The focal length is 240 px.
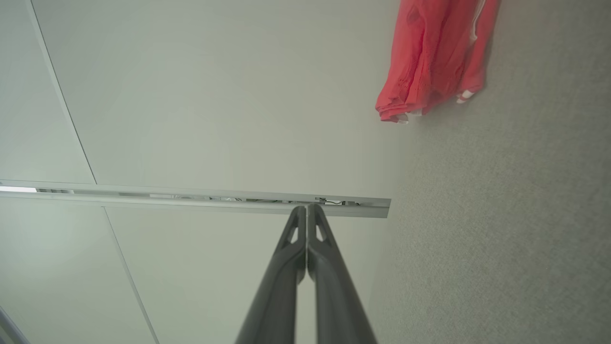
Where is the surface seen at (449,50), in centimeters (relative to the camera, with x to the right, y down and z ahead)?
(13.5, -13.0, 21.2)

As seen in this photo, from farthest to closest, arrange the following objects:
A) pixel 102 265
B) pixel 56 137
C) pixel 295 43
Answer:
pixel 102 265, pixel 56 137, pixel 295 43

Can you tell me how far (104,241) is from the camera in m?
0.905

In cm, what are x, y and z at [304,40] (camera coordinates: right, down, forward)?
(0.0, -38.1, 58.8)

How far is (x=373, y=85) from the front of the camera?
2.051 feet

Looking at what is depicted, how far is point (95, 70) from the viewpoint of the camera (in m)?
0.633

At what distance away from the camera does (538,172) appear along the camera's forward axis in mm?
151

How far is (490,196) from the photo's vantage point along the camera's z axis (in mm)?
192

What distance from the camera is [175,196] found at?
2.626 feet

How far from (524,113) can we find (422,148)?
16.8 centimetres

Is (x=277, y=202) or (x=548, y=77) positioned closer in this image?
(x=548, y=77)

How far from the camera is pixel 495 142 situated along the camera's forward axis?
0.192 metres

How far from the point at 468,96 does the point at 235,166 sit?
2.133ft

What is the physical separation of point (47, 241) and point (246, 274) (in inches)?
32.27

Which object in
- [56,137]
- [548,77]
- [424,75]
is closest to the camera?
[548,77]

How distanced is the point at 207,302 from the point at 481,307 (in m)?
1.064

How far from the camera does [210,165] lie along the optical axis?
749mm

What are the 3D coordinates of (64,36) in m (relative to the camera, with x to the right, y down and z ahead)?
(-0.649, -0.419, 0.593)

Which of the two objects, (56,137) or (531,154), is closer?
(531,154)

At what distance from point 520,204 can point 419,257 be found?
16.4 cm

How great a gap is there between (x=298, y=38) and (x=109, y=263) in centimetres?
107.9

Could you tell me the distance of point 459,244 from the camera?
0.744 ft
